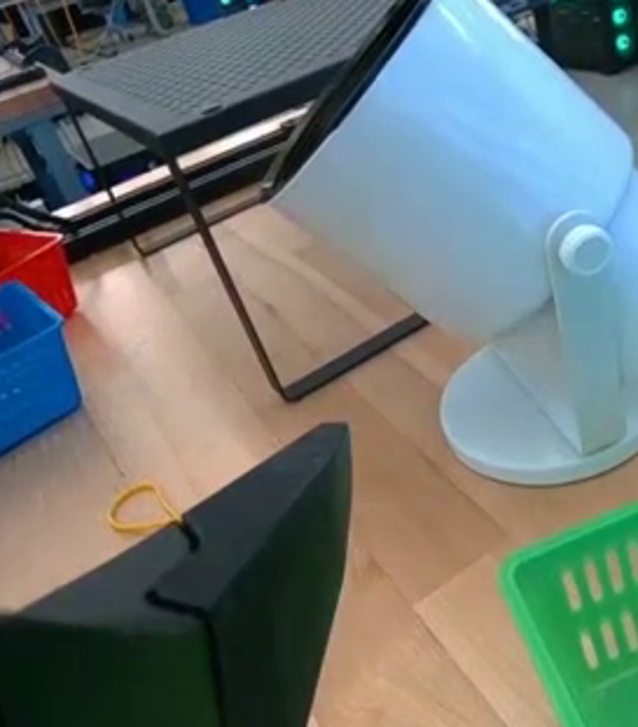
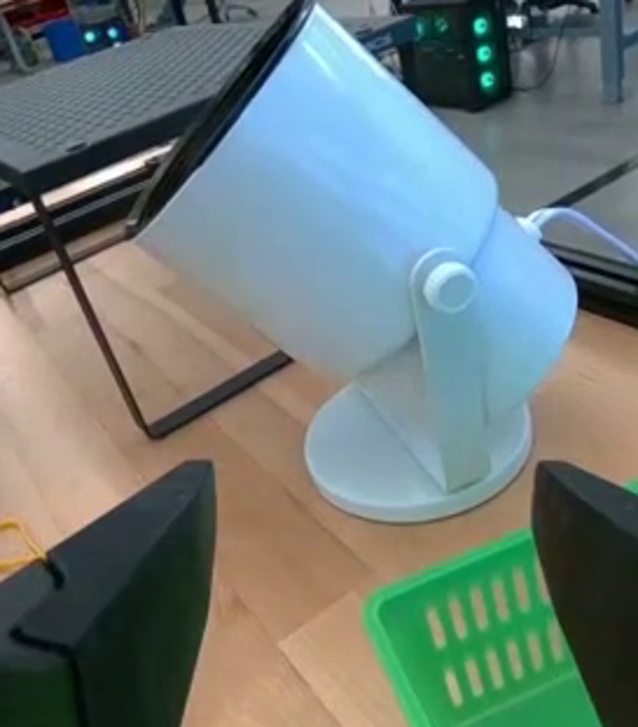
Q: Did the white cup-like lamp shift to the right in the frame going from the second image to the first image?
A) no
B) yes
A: B
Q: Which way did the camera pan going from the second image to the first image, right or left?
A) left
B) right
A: A
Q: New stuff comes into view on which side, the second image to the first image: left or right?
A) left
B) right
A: A
